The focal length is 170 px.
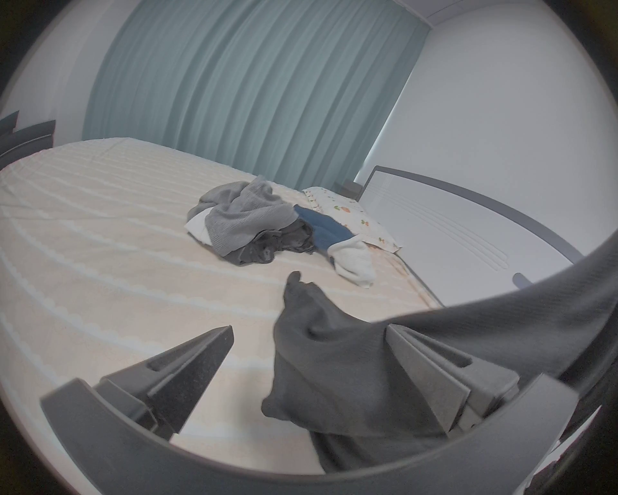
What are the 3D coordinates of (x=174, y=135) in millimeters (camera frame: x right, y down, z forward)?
(-1186, -999, 1064)

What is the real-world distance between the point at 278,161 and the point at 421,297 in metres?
1.427

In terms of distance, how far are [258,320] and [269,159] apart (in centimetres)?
144.7

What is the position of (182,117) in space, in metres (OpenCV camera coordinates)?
(-1.095, -1.131, 0.999)

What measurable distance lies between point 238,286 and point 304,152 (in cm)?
142.2

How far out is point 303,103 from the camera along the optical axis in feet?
3.721

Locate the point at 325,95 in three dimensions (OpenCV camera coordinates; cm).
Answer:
(14.8, -128.7, 111.6)

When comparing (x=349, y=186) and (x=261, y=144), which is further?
(x=349, y=186)

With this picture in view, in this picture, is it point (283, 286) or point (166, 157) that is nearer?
point (283, 286)

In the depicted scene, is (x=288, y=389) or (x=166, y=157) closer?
(x=288, y=389)

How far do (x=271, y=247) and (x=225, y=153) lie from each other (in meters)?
1.366

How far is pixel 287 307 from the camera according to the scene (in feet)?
0.821

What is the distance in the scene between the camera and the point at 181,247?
0.871ft

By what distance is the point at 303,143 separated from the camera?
4.319 ft

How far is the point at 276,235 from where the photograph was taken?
354 millimetres

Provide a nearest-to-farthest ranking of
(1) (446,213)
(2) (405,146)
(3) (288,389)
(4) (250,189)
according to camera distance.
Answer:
(3) (288,389) < (4) (250,189) < (1) (446,213) < (2) (405,146)

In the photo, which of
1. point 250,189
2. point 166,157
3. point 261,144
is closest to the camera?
point 250,189

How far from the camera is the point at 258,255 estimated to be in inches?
13.03

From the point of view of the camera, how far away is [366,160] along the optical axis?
1458 mm

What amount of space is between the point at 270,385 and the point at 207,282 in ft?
0.568

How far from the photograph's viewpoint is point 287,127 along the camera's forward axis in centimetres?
122.6

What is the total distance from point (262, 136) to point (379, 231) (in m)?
1.222

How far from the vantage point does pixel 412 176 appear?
81.9 centimetres
